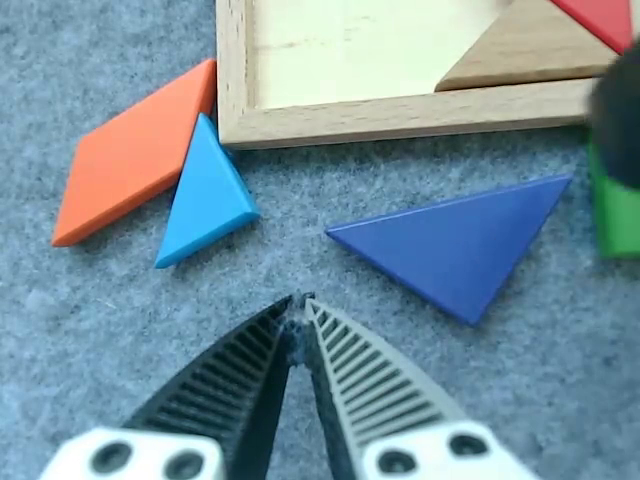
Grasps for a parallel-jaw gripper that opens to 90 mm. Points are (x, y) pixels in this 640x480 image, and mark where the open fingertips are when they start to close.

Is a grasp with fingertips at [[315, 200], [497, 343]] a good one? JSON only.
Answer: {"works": true}

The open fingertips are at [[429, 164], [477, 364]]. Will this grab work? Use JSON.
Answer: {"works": true}

